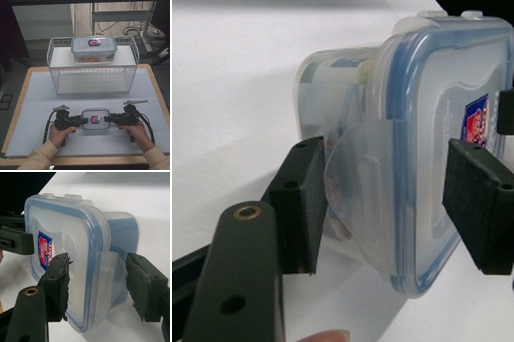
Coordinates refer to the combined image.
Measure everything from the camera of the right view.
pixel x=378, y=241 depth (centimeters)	11.2
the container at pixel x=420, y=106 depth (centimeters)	10.0
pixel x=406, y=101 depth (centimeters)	9.2
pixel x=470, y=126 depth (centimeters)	15.3
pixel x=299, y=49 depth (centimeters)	21.4
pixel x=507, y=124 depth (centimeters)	15.1
